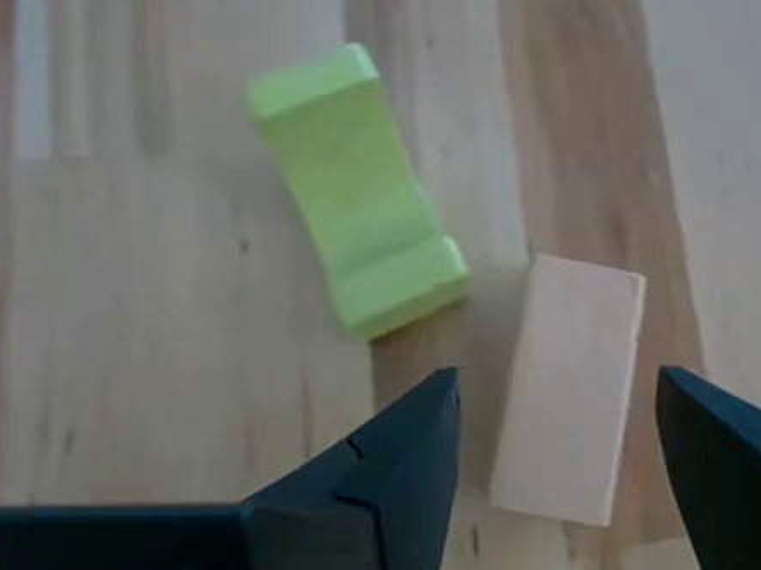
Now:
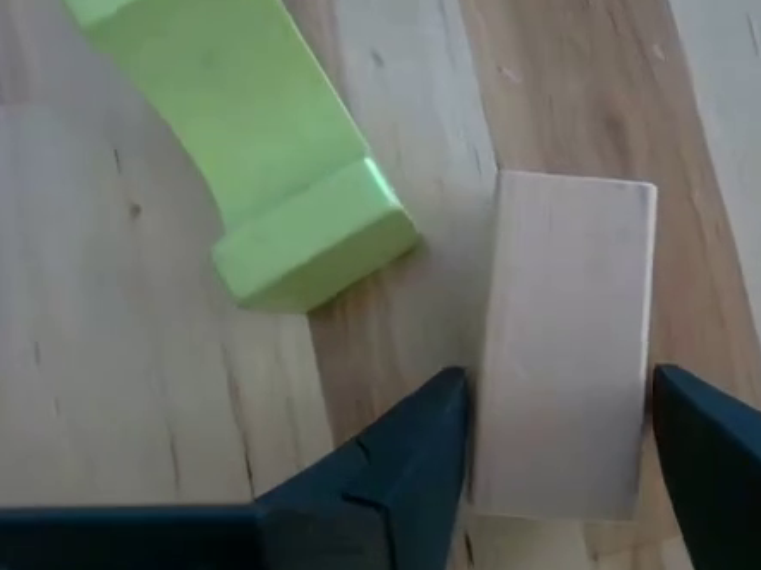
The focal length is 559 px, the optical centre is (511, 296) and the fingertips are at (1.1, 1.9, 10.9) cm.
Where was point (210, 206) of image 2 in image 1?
[311, 251]
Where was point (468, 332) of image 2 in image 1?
[496, 368]
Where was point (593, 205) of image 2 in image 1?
[598, 287]
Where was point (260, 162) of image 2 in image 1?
[360, 226]
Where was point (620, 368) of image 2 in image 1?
[608, 406]
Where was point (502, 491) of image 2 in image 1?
[515, 489]
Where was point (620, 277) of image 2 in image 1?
[613, 340]
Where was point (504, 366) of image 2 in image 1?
[525, 398]
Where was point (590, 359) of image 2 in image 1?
[585, 399]
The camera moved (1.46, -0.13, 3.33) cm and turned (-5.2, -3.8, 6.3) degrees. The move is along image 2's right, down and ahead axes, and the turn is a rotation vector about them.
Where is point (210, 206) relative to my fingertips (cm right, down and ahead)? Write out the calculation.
Match in image 1: (311, 251)
Lens distortion: small
Without the rotation = (311, 251) rotated by (5.2, 3.8, -6.3) degrees = (344, 221)
Disparity in x = 344 - 210 = 134 px
Pixels from centre = 344 - 511 = -167 px
Depth = (focal length * move right - pixels from centre * move ahead) / disparity = (559 * 1.46 - (-167) * 3.33) / 134 = (816.14 - (-556.11)) / 134 = 1372.25 / 134 = 10.2 cm
Right of the camera = (x - centre x) * depth / focal length = (210 - 511) * 10.2 / 559 = -5.5 cm
Down from the camera = (y - centre y) * depth / focal length = (206 - 296) * 10.2 / 559 = -1.6 cm
Offset = (right, down, depth) - fingertips = (-5.5, -1.6, 10.2) - (1.1, 1.9, 10.9) = (-6.6, -3.5, -0.7) cm
Between the fingers? no
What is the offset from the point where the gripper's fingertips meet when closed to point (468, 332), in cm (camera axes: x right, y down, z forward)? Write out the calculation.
Match in image 1: (496, 368)
Lens distortion: small
Without the rotation = (496, 368) rotated by (5.2, 3.8, -6.3) degrees = (538, 316)
Disparity in x = 538 - 468 = 70 px
Pixels from centre = 538 - 511 = 27 px
Depth = (focal length * move right - pixels from centre * move ahead) / disparity = (559 * 1.46 - 27 * 3.33) / 70 = (816.14 - 89.91) / 70 = 726.23 / 70 = 10.4 cm
Right of the camera = (x - centre x) * depth / focal length = (468 - 511) * 10.4 / 559 = -0.8 cm
Down from the camera = (y - centre y) * depth / focal length = (332 - 296) * 10.4 / 559 = 0.7 cm
Offset = (right, down, depth) - fingertips = (-0.8, 0.7, 10.4) - (1.1, 1.9, 10.9) = (-1.9, -1.2, -0.5) cm
Between the fingers? maybe
